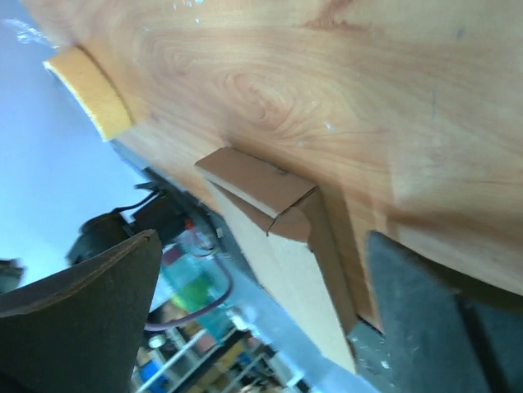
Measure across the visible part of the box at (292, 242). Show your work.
Actual size ≈ 12.6 cm
Endpoints: (243, 153), (345, 337)
Size in pixels = √((345 - 243)² + (337 - 153)²) = 210 px
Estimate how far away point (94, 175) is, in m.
0.710
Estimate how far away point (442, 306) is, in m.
0.081
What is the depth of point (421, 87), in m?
0.095
